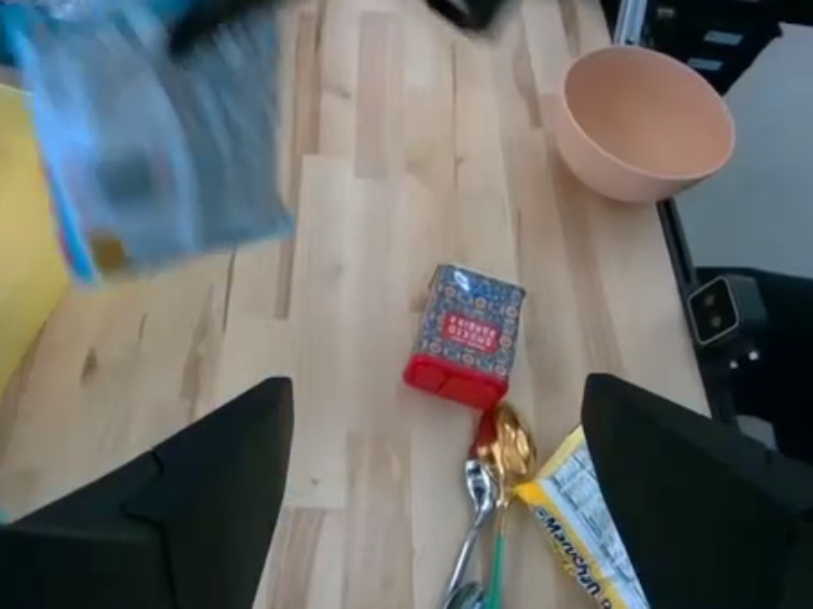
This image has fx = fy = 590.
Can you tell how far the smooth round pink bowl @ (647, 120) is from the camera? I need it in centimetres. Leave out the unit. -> 53.2
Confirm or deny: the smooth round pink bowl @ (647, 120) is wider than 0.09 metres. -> Yes
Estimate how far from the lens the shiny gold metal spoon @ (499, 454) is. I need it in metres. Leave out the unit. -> 0.386
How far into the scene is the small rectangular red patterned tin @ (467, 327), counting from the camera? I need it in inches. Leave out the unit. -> 15.4
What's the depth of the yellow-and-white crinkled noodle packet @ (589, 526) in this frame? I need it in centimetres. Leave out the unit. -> 35.0
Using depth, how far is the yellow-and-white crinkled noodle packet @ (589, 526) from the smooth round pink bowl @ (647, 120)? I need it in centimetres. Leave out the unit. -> 37.0
